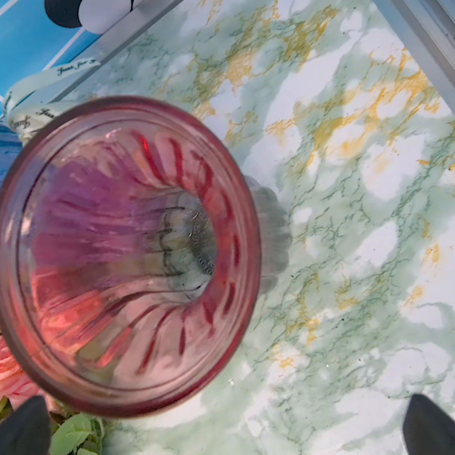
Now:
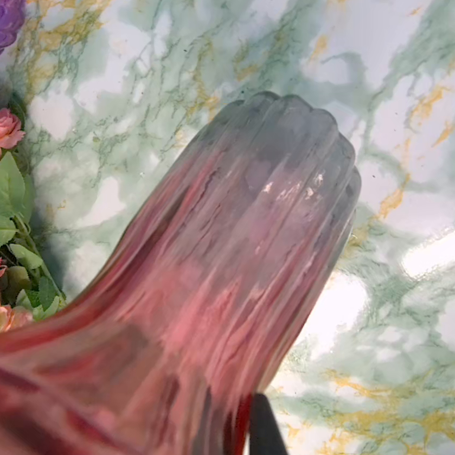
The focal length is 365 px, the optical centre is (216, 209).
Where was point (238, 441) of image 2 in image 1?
moved
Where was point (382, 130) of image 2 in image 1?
out of view
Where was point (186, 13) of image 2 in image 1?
[297, 247]
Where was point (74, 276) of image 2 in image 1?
out of view
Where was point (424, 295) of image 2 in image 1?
out of view
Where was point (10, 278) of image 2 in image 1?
out of view
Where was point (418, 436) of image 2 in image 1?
out of view
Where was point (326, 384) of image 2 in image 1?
out of view
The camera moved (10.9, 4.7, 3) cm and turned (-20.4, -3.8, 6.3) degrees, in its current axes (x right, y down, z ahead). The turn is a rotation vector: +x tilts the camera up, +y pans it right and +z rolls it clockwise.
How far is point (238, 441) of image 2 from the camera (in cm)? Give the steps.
Same point in image 1: it moved, so can't triangulate
Depth by eye ~ 8.0 cm
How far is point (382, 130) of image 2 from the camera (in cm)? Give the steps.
Same point in image 1: out of view, so can't triangulate
Depth by eye ~ 26.1 cm
